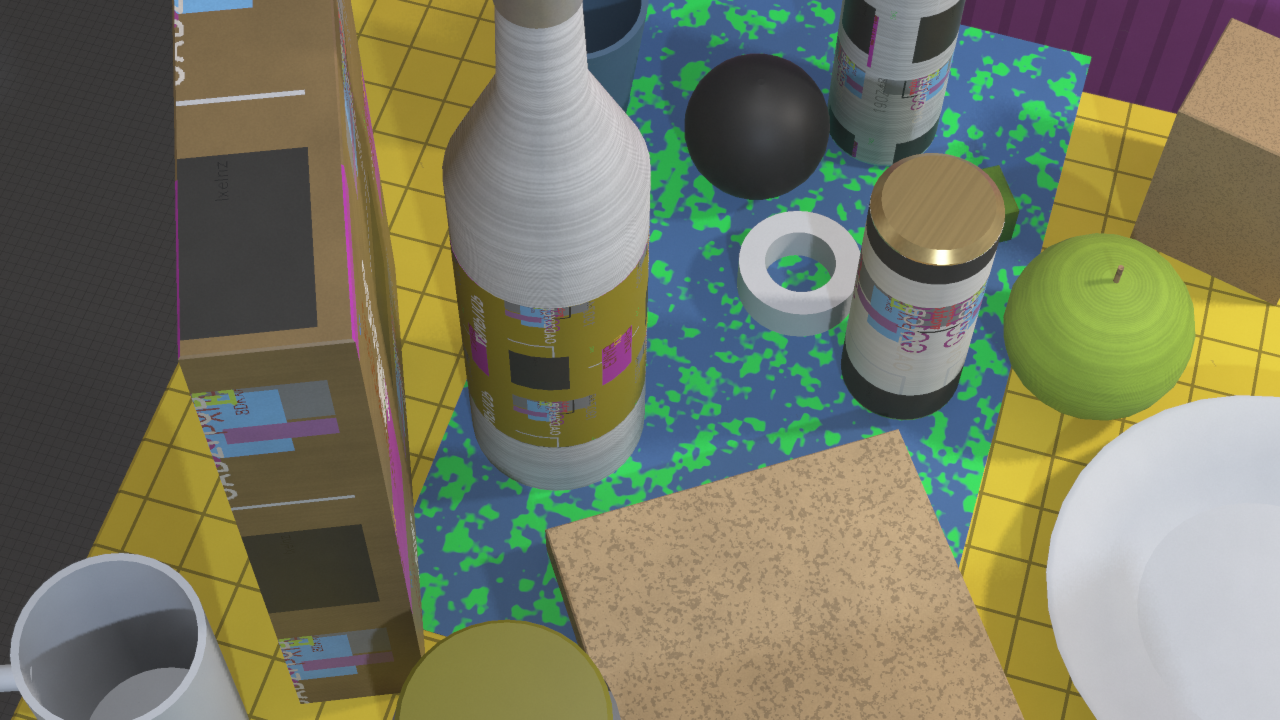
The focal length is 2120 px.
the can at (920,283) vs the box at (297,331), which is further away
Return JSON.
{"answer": "can"}

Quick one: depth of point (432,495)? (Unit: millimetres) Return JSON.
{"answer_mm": 911}

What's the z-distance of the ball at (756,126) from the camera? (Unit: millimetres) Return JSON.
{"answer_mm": 937}

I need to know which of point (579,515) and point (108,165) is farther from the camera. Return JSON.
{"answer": "point (108,165)"}

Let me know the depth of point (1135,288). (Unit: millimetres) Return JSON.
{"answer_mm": 879}

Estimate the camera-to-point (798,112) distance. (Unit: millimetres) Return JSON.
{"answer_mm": 941}

